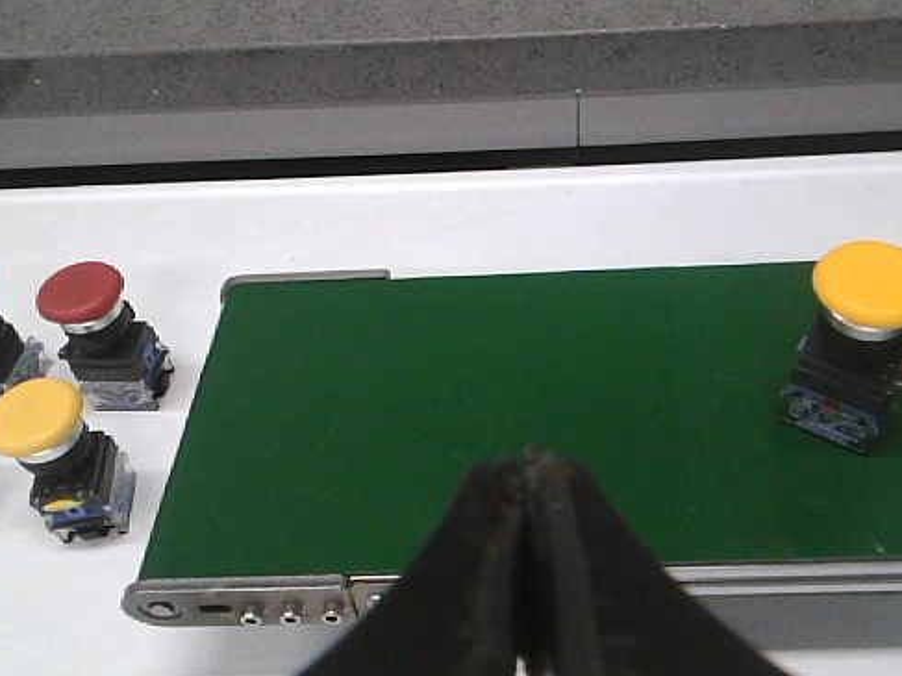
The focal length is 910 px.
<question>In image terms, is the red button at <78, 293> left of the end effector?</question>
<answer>Yes.</answer>
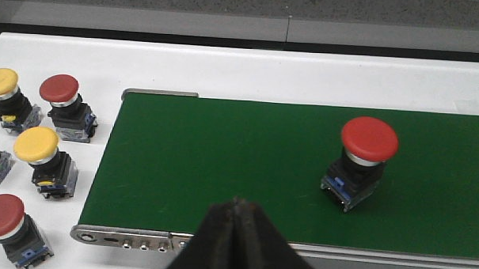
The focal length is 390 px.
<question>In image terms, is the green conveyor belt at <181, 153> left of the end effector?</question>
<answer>Yes.</answer>
